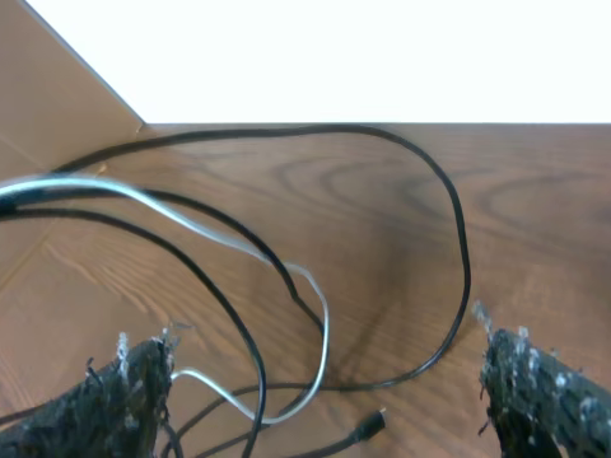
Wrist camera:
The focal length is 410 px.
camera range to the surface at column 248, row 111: 69.3 cm
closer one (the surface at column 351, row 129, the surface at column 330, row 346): The surface at column 330, row 346
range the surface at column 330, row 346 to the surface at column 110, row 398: 33.0 cm
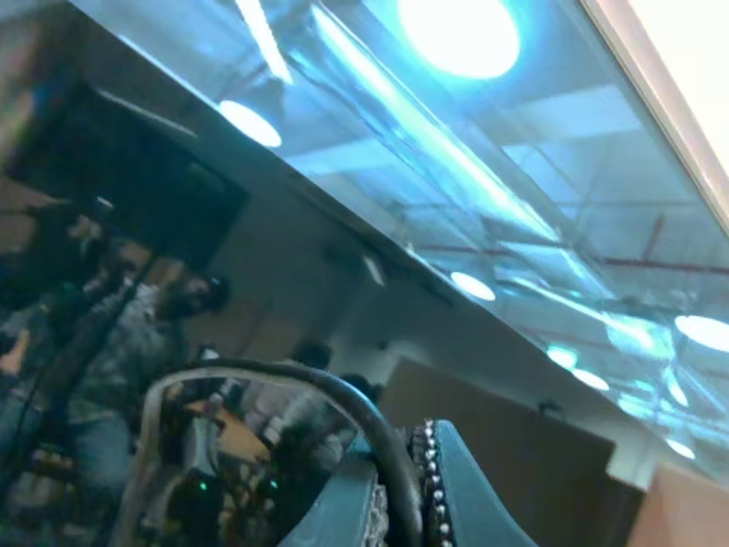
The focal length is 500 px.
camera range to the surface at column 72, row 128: 184.8 cm
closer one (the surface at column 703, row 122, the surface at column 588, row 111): The surface at column 703, row 122
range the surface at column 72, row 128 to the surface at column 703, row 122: 195.6 cm
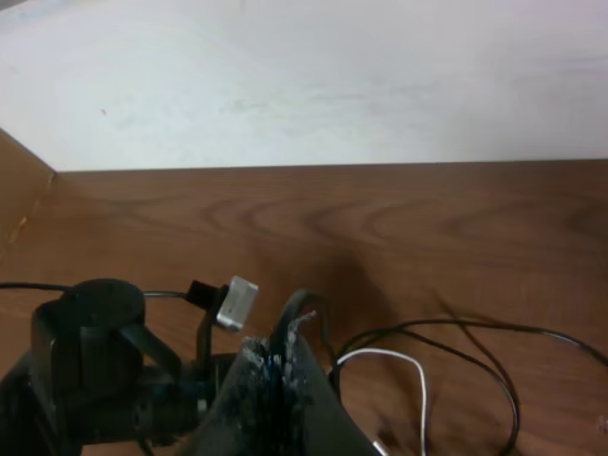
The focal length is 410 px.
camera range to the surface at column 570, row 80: 45.3 cm
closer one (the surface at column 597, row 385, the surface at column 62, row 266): The surface at column 597, row 385
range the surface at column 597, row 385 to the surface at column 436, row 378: 14.5 cm
